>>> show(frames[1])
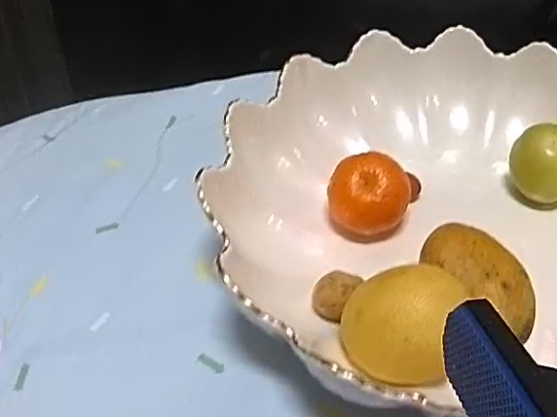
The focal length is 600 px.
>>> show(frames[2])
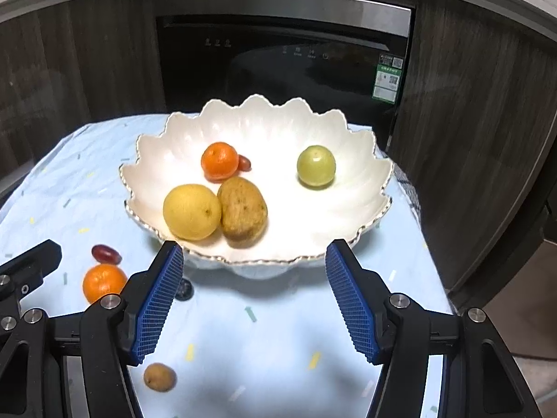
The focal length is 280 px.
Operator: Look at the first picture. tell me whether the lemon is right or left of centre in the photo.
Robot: Right.
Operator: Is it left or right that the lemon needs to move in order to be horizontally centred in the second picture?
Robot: Right.
